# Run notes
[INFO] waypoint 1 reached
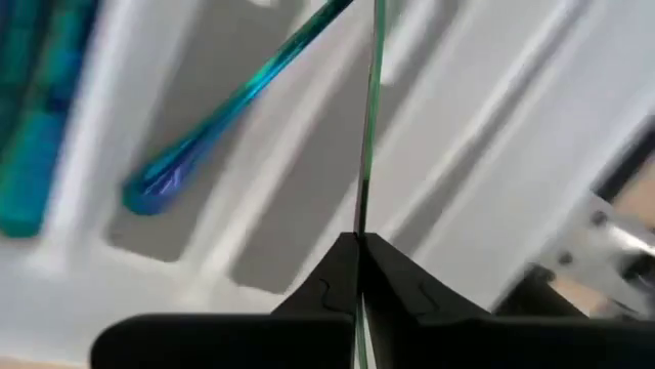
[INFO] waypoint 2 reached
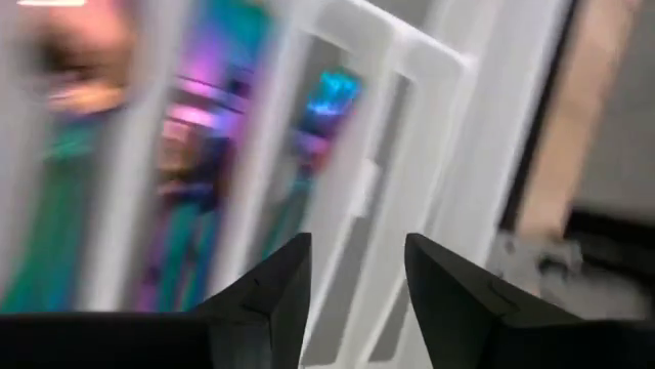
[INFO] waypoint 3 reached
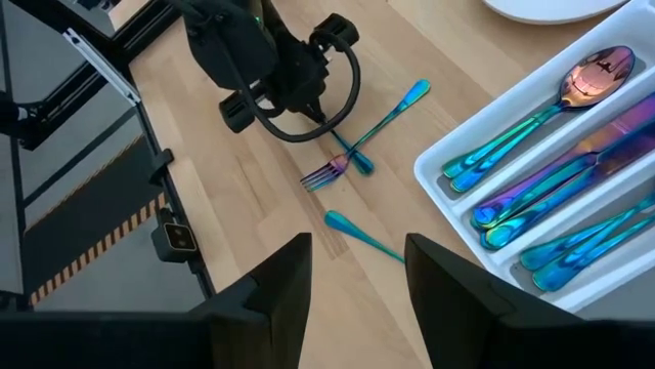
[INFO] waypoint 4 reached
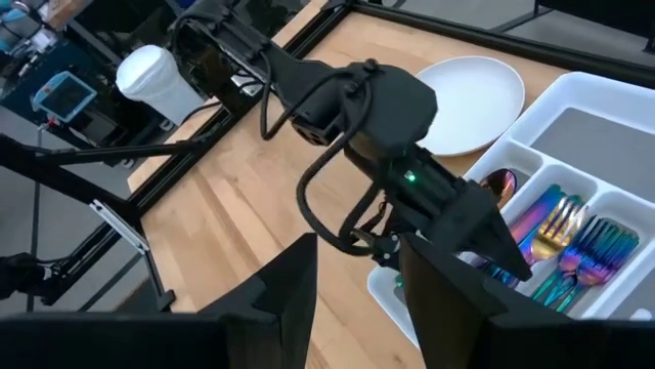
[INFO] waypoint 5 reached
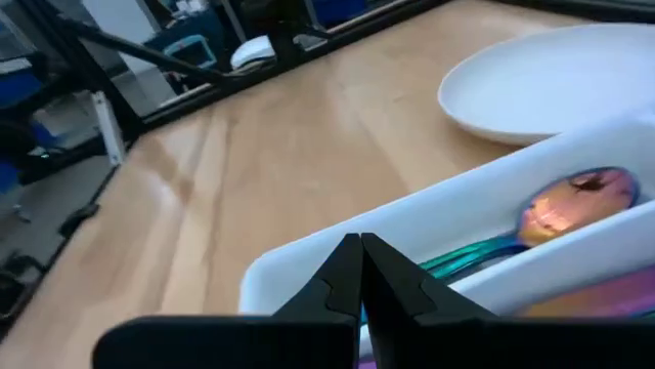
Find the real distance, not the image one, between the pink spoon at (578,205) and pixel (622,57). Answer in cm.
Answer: 21.4
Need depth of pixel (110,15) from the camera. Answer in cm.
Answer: 419.5
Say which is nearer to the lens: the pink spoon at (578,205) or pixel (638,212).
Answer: pixel (638,212)
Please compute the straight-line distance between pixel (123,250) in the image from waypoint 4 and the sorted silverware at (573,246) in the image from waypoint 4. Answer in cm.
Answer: 270.8
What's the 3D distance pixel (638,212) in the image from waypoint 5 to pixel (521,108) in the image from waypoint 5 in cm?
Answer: 17.8
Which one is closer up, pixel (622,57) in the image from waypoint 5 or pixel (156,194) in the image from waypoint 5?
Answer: pixel (622,57) in the image from waypoint 5
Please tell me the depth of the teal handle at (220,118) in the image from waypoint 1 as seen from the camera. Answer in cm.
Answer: 14.0
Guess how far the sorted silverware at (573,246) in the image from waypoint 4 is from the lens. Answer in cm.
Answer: 34.6
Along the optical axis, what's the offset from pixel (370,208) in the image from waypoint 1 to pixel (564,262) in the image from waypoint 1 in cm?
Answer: 4.2
